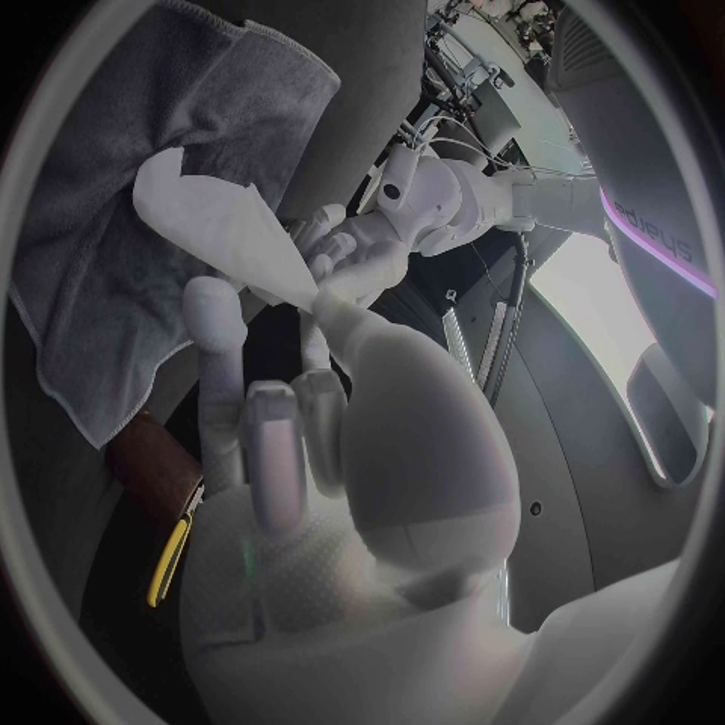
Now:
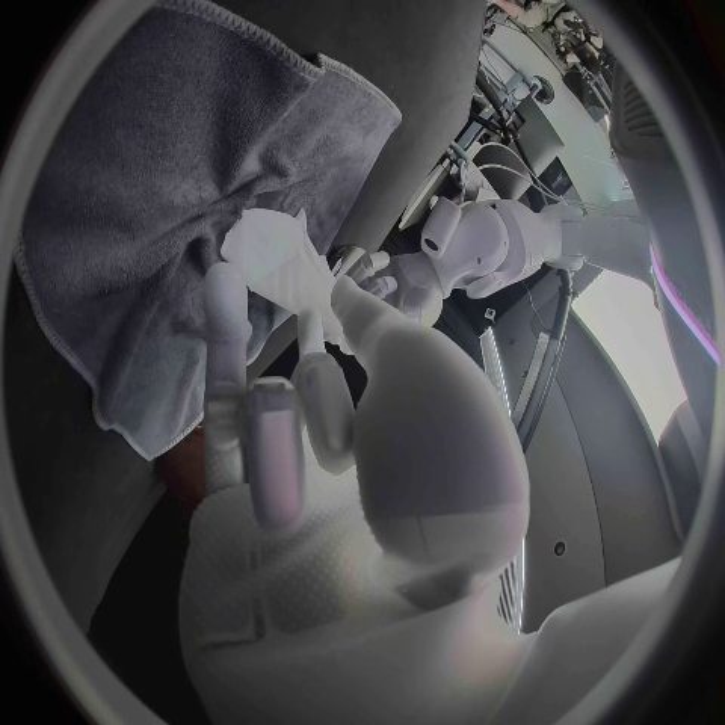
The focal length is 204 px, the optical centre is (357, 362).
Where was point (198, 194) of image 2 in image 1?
[132, 147]
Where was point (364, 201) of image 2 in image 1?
[309, 171]
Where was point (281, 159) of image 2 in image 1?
[210, 114]
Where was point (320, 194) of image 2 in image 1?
[257, 155]
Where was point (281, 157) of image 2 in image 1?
[210, 112]
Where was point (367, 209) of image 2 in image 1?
[313, 180]
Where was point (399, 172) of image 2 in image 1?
[346, 144]
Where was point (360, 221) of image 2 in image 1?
[306, 193]
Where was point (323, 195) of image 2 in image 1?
[260, 157]
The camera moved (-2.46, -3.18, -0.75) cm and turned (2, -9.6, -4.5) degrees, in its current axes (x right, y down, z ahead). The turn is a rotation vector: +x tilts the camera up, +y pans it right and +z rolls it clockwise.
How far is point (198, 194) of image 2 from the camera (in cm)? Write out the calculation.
Match in image 1: (132, 147)
Lens distortion: too large to triangulate
Depth ≈ 7.1 cm
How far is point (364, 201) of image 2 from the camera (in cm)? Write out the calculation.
Match in image 1: (309, 171)
Lens distortion: too large to triangulate
Depth ≈ 29.4 cm
